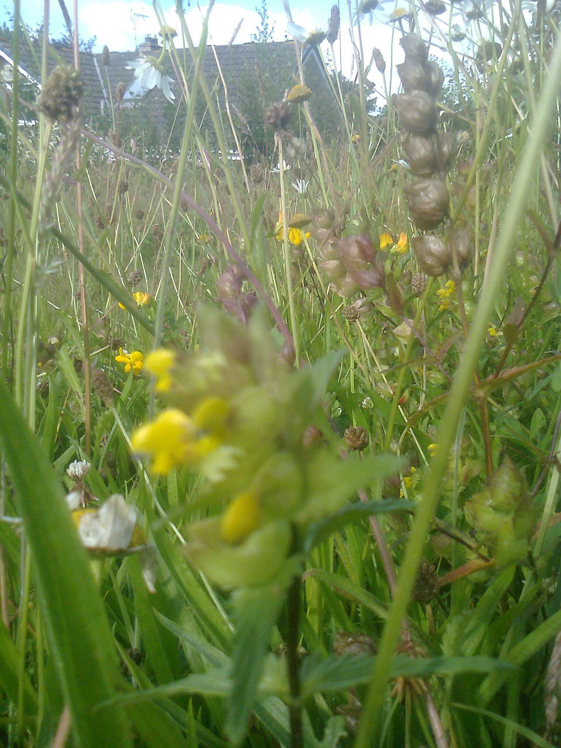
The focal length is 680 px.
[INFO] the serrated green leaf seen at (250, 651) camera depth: 0.106 meters.
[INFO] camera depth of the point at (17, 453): 0.129 meters.
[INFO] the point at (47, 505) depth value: 0.128 meters.
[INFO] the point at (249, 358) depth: 0.113 meters.
